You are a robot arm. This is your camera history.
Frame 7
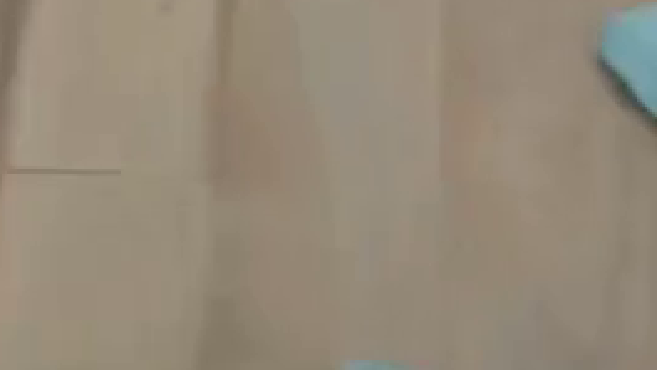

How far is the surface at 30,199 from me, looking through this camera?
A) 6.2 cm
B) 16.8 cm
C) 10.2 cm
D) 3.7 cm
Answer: B) 16.8 cm
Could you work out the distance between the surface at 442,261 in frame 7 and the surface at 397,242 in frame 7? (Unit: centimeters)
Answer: 1.0 cm
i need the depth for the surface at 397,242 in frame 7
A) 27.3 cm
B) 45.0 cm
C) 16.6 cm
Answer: C) 16.6 cm
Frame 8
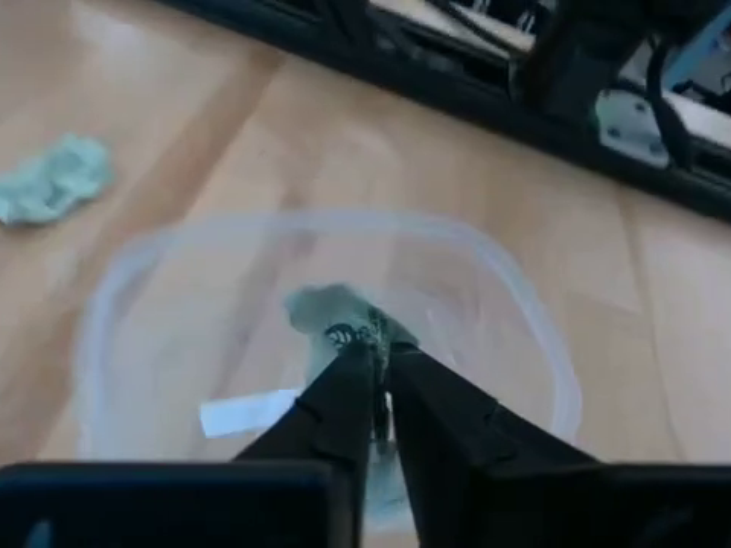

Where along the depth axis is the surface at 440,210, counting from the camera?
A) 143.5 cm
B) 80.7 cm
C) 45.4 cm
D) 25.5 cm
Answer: D) 25.5 cm
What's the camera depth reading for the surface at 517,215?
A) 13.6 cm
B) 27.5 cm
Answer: B) 27.5 cm
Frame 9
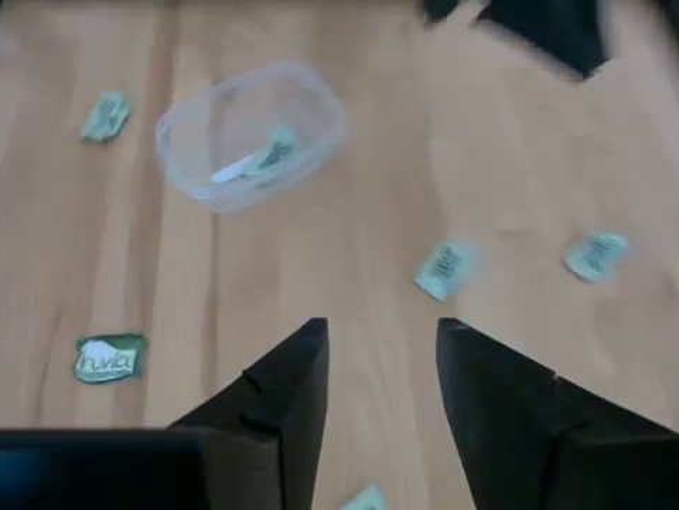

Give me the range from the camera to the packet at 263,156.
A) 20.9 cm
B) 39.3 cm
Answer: B) 39.3 cm
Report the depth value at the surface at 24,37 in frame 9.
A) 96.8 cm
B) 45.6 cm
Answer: B) 45.6 cm
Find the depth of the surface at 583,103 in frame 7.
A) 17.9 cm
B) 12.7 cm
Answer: A) 17.9 cm
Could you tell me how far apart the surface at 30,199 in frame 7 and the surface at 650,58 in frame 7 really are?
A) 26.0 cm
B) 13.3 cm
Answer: B) 13.3 cm
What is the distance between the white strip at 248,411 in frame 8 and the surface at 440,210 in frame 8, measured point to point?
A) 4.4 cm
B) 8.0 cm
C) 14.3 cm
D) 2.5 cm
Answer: C) 14.3 cm
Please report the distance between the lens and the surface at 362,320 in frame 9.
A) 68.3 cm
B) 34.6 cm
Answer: B) 34.6 cm
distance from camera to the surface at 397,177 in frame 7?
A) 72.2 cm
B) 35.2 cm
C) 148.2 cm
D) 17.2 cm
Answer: D) 17.2 cm
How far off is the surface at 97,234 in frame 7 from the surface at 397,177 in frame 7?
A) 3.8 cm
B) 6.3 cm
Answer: B) 6.3 cm
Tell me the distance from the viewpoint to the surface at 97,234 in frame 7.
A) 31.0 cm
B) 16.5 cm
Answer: B) 16.5 cm
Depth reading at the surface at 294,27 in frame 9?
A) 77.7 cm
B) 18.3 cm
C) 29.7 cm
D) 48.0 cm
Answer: D) 48.0 cm
